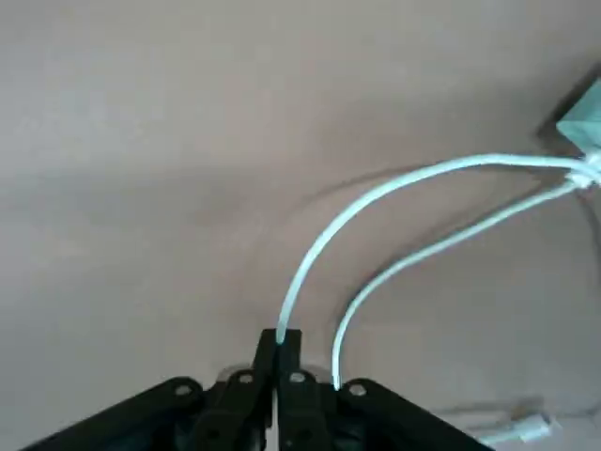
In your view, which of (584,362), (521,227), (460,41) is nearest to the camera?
(460,41)

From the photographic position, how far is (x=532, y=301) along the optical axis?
198 millimetres

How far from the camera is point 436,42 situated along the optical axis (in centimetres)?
16.3

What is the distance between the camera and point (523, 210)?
0.183 metres

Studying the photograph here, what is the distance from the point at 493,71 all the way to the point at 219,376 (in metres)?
0.212

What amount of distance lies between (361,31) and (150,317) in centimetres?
18.7

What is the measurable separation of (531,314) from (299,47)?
0.186 metres

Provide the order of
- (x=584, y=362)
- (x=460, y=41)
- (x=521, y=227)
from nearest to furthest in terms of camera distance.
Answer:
(x=460, y=41)
(x=521, y=227)
(x=584, y=362)

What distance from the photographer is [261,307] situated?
20.6 cm

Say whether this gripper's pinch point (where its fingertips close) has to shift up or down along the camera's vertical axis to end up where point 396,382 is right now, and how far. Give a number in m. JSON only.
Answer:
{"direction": "down", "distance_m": 0.041}

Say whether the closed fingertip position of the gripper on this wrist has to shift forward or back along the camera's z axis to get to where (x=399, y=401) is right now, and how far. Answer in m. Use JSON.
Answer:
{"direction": "back", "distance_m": 0.058}

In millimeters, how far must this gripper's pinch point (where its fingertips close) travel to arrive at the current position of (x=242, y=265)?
59

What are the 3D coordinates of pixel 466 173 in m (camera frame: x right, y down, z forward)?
(0.081, -0.028, 0.179)

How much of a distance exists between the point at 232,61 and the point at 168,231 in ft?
0.303

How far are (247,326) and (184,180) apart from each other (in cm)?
8.9

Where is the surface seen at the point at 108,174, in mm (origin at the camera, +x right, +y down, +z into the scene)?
(-100, -29, 187)

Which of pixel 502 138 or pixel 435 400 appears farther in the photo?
pixel 435 400

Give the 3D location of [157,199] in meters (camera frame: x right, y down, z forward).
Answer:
(-0.076, -0.016, 0.190)

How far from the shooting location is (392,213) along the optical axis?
18.7 cm

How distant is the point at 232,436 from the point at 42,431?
243mm

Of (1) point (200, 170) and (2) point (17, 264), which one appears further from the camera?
(2) point (17, 264)

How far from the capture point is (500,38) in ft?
0.529

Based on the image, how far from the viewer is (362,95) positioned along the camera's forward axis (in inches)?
6.73

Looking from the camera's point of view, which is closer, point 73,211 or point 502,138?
point 502,138

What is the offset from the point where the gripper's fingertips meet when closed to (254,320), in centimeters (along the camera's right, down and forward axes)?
(-1.9, 0.1, 5.3)

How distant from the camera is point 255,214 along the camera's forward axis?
190 millimetres

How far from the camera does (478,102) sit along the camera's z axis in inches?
6.67
